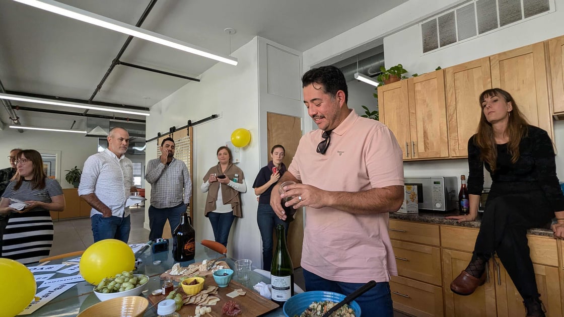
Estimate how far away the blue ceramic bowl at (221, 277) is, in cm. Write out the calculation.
Opposite edges: (212, 275), (232, 275)
Actual span ≈ 8.6 cm
Apparent span = 232 - 212 = 20 px
Focal length ≈ 270 px
Depth = focal length × actual span / apparent span = 270 × 8.6 / 20 = 116.1 cm
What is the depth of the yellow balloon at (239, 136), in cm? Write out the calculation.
Opposite edges: (230, 138), (251, 138)
Actual span ≈ 30.8 cm
Apparent span = 251 - 230 = 21 px
Depth = focal length × actual span / apparent span = 270 × 30.8 / 21 = 396.0 cm
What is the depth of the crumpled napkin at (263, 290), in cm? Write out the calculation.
Opposite edges: (253, 288), (271, 288)
Actual span ≈ 7.0 cm
Apparent span = 271 - 253 = 18 px
Depth = focal length × actual span / apparent span = 270 × 7.0 / 18 = 105.0 cm
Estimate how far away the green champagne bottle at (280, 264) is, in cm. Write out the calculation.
Opposite edges: (279, 224), (282, 306)
Actual span ≈ 34.9 cm
Apparent span = √((282 - 279)² + (306 - 224)²) = 82 px
Depth = focal length × actual span / apparent span = 270 × 34.9 / 82 = 114.9 cm
